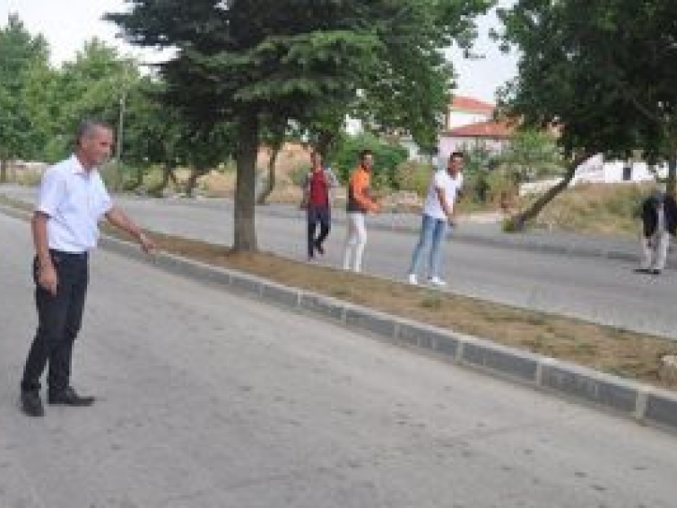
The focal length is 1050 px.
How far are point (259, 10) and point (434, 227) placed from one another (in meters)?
3.86

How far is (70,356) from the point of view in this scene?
6.65 m

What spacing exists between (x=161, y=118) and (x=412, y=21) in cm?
459

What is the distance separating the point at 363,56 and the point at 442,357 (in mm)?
5901

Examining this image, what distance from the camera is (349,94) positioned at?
569 inches

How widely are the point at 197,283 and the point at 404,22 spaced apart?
468 centimetres

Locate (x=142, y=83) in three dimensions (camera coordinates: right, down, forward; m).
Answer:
(-3.15, -2.73, 16.96)

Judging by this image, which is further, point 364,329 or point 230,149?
point 230,149

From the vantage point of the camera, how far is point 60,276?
632cm

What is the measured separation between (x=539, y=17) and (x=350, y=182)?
1262cm

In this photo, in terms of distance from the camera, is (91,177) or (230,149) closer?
(91,177)

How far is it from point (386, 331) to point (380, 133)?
98.6 ft

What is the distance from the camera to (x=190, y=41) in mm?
14992

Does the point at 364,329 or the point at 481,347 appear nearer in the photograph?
the point at 481,347

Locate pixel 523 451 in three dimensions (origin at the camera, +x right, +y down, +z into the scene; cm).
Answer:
(105, 113, 599)

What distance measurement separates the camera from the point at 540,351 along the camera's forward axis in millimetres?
8512

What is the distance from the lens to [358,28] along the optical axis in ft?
46.3

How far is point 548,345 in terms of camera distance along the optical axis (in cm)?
875

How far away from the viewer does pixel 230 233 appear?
83.0ft

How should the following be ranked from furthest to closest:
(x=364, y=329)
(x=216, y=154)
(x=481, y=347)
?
(x=216, y=154) > (x=364, y=329) > (x=481, y=347)

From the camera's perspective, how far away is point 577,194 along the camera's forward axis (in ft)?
133

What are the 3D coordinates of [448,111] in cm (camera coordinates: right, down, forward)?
(403, -519, 3850)

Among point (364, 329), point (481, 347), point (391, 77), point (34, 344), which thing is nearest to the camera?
point (34, 344)
